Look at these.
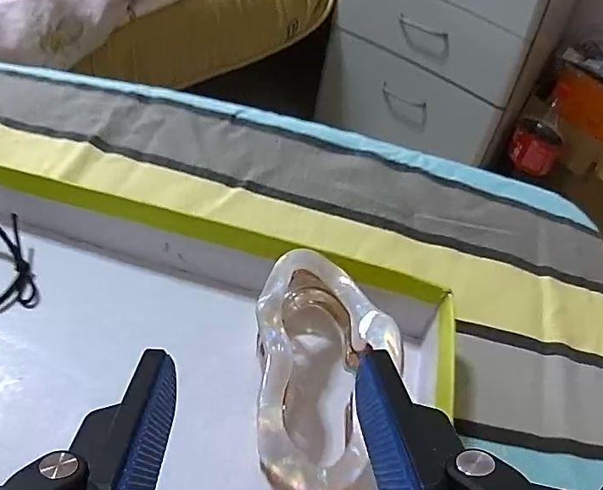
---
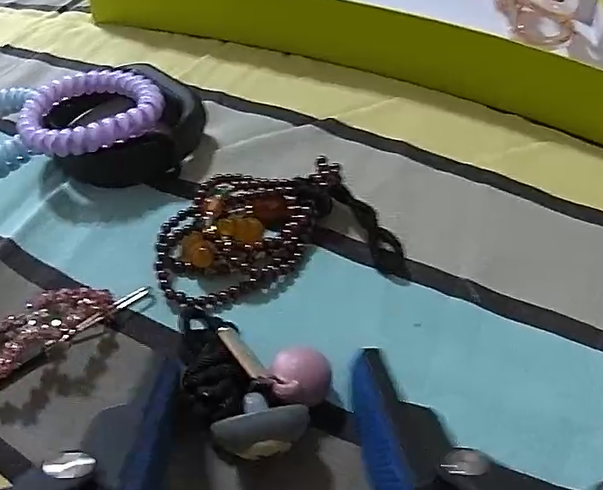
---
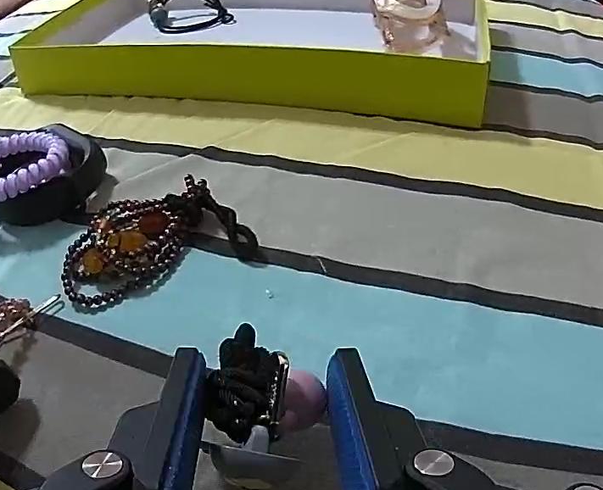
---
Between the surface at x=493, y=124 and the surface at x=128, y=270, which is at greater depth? the surface at x=493, y=124
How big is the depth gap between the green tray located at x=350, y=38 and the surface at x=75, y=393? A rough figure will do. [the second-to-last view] about 0.09 m
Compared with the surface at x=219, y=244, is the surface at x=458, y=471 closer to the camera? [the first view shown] yes
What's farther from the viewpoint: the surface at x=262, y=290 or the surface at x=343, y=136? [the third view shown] the surface at x=343, y=136
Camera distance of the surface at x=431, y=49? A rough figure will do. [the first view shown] about 0.88 m
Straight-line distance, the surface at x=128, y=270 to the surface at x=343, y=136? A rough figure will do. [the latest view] about 0.11 m
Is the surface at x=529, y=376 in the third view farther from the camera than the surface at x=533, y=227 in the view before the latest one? no
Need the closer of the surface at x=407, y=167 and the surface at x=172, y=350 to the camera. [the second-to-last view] the surface at x=172, y=350
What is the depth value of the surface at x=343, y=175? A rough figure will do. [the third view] about 0.21 m
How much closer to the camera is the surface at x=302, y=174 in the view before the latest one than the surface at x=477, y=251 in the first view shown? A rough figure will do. 0.09 m
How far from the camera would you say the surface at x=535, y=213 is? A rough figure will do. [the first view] about 0.30 m
